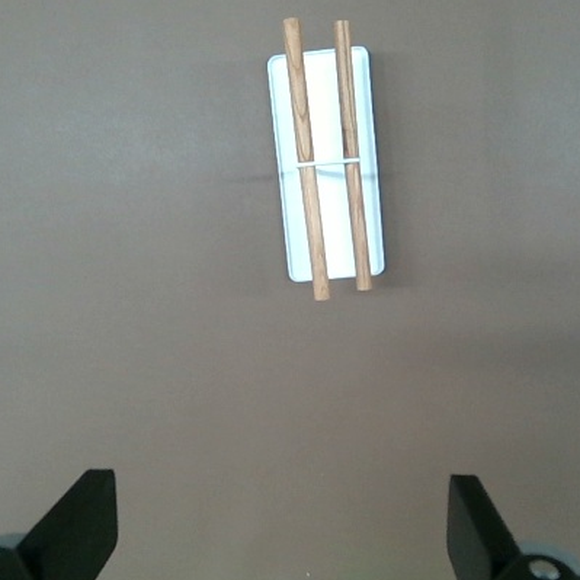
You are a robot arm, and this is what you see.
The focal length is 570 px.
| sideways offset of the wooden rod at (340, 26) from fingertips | right by 29 mm |
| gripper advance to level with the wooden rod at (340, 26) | 351 mm |
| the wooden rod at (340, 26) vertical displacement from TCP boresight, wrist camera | up by 266 mm |
